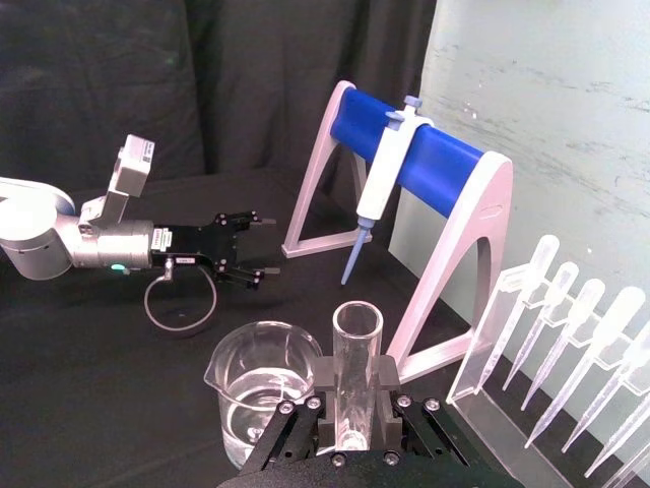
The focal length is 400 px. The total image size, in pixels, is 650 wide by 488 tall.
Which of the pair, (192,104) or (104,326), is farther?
(192,104)

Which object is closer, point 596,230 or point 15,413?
point 15,413

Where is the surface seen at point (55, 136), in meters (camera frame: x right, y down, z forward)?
(-0.503, -0.202, 0.741)

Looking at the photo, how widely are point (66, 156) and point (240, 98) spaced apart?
35.8 centimetres

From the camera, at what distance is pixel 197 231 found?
488 mm

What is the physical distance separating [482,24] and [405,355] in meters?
0.678

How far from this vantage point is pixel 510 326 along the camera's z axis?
1.248ft

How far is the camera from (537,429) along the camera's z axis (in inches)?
14.79

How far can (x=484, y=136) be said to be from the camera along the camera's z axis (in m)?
0.823

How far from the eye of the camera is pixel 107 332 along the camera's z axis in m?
0.499

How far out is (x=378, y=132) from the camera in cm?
48.7

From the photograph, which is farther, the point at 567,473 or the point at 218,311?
the point at 218,311

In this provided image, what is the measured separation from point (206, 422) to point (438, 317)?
34.2 centimetres

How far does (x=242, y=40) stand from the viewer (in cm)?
78.2

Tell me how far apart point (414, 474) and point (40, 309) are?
0.582 m

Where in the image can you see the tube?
(356, 336)

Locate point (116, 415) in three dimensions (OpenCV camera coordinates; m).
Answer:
(-0.216, 0.177, 0.411)

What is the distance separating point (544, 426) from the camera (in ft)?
1.213
